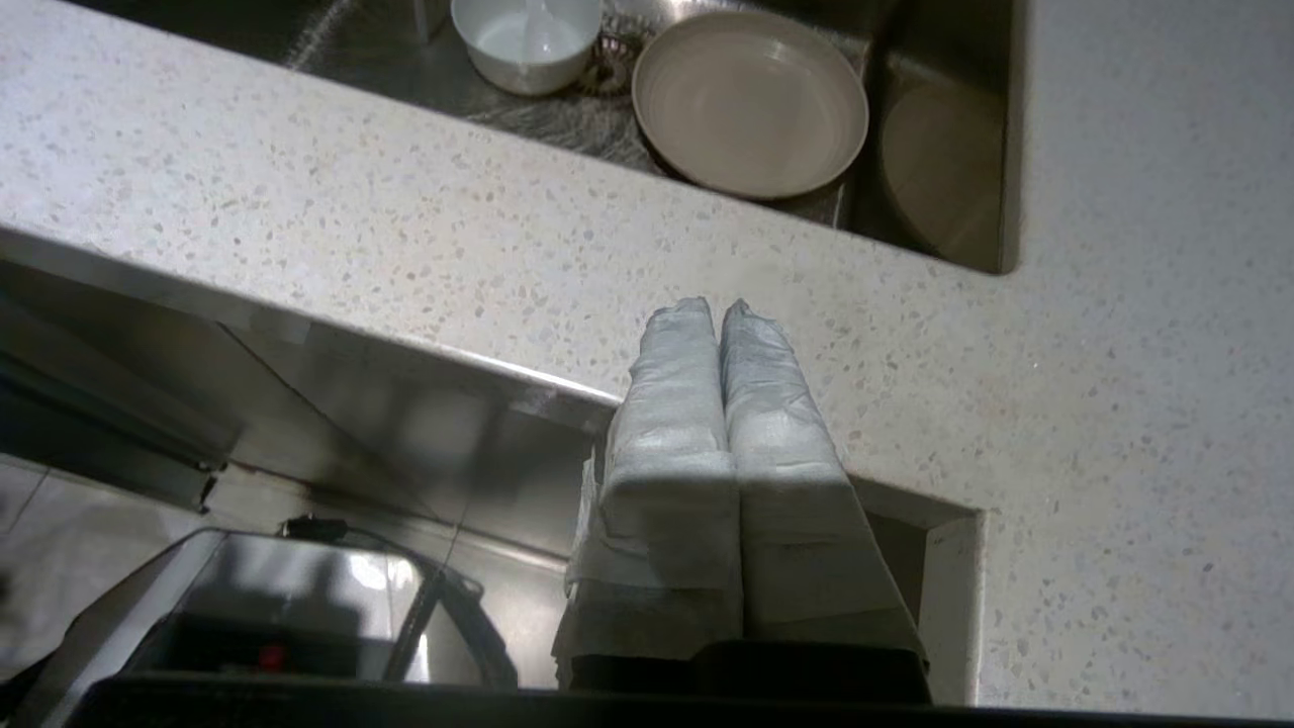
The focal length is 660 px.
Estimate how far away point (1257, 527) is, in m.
0.240
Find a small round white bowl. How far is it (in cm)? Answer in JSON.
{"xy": [532, 79], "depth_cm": 53.5}
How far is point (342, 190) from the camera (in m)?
0.248
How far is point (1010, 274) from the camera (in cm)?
27.4
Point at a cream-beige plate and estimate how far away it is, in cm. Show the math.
Pixel: (748, 89)
Edge pixels: (634, 105), (866, 105)
Apparent size = 866 − 634 = 232 px
True size ≈ 19.5 cm
Depth = focal length × true size / apparent size = 660 × 19.5 / 232 = 55.5 cm
